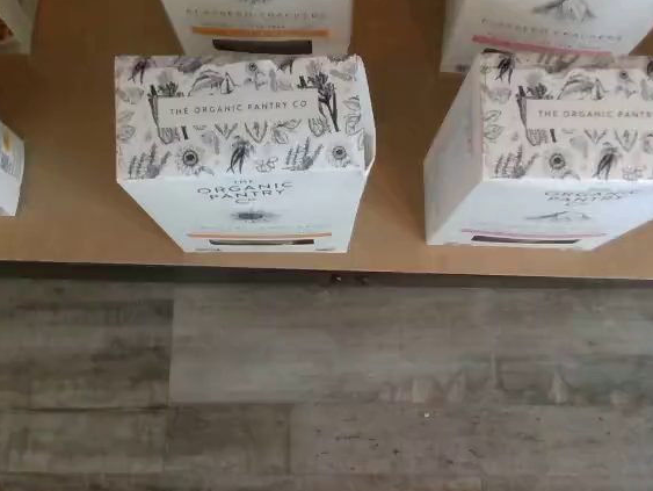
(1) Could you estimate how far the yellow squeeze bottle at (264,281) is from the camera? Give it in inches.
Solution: I can't see the yellow squeeze bottle here.
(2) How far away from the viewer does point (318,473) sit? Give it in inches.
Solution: Somewhere near 21.5 inches.
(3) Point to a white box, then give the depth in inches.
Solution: (244,152), 13.1 inches
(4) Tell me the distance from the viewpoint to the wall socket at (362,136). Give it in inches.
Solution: I can't see the wall socket here.
